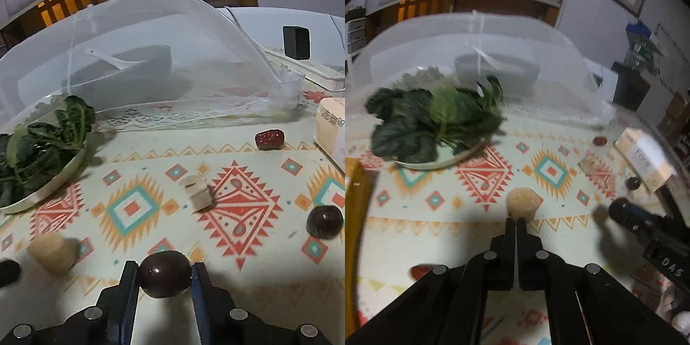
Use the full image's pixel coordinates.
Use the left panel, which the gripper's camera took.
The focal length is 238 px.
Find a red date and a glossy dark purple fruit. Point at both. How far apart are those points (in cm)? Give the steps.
Red date: pixel (269, 139), depth ≈ 20.7 cm
Glossy dark purple fruit: pixel (164, 274), depth ≈ 11.0 cm
Offset in the image plane ≈ 14.3 cm
Depth offset = 20.7 − 11.0 = 9.7 cm
Distance = √(offset in the image plane² + depth offset²) = √(14.3² + 9.7²) = 17.3 cm
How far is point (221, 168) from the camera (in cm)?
21.7
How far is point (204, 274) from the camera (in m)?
0.10
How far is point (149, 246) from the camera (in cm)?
18.1
